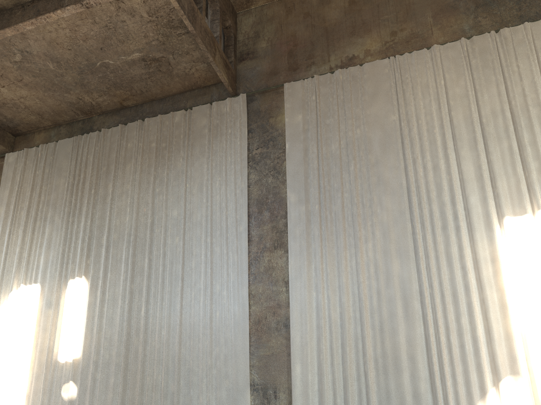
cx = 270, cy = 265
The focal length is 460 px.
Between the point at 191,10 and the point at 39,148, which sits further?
the point at 39,148

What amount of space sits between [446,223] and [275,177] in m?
3.91

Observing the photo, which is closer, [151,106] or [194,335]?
[194,335]

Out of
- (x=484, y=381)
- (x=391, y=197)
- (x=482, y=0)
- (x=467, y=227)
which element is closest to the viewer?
(x=484, y=381)

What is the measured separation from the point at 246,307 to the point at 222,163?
11.9ft

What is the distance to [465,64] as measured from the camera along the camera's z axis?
9816 mm

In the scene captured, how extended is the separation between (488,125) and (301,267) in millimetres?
4649

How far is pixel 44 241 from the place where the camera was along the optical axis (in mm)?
12232

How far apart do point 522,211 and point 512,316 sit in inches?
78.5

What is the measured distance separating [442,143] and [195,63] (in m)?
6.21

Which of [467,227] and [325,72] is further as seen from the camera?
[325,72]

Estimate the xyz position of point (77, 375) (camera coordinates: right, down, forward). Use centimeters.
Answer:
(-445, 254, 1070)

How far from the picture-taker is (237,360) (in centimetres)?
946

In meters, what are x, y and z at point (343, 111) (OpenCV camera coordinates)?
(1.64, -3.47, 10.45)

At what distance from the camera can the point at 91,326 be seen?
10.9 m

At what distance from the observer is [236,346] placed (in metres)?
9.56

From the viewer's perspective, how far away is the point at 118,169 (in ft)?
39.9

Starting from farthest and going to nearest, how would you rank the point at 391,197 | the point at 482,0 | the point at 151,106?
the point at 151,106
the point at 482,0
the point at 391,197

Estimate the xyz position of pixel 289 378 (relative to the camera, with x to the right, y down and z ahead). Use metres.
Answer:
(0.37, 2.25, 9.19)

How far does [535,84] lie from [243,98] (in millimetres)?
6358

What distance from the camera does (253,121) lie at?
1137cm

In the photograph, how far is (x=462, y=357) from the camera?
8.14m

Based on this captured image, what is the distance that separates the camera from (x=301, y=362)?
9040 mm
